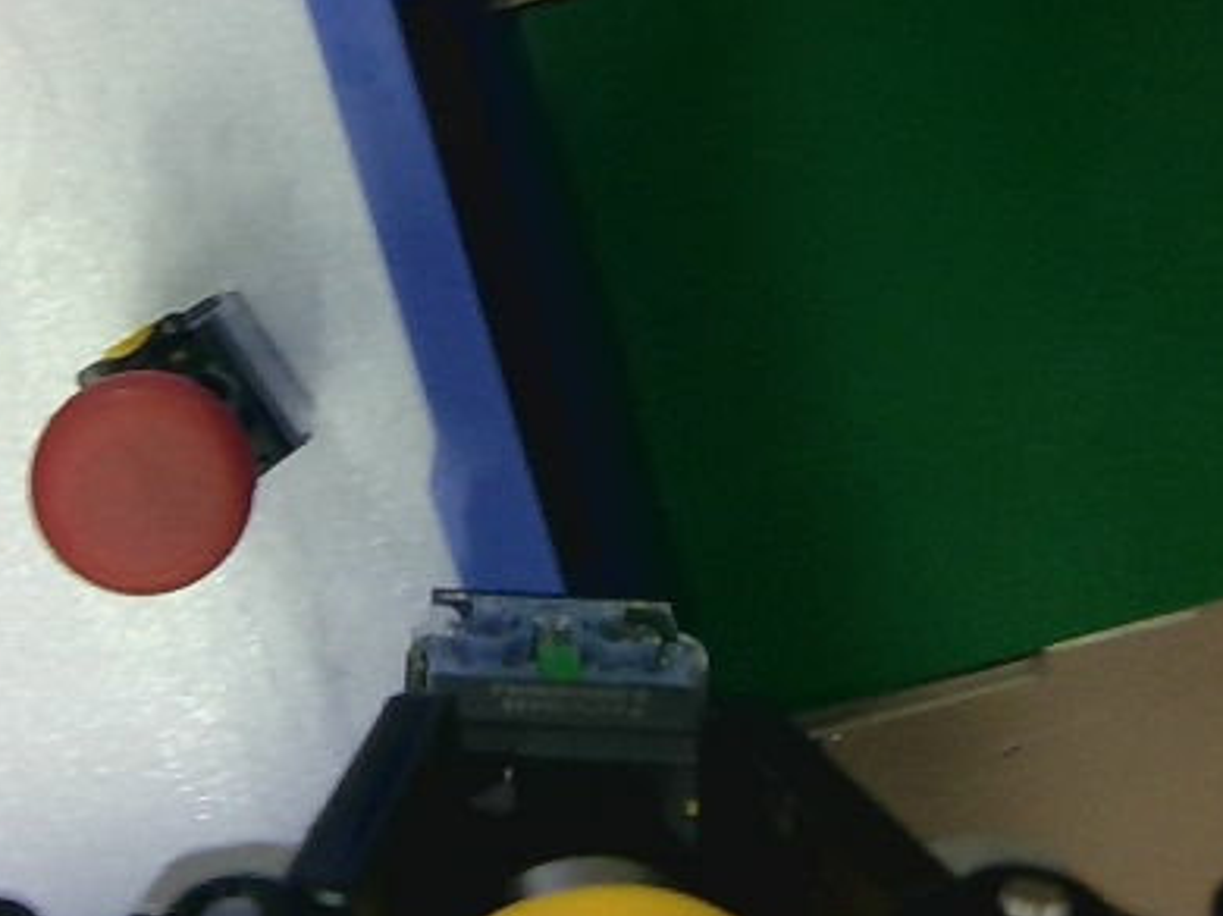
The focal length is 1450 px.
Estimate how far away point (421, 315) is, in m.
0.212
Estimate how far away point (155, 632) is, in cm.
31.8
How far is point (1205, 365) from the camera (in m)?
0.280
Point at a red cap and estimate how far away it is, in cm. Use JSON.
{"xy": [142, 462], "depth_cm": 23.5}
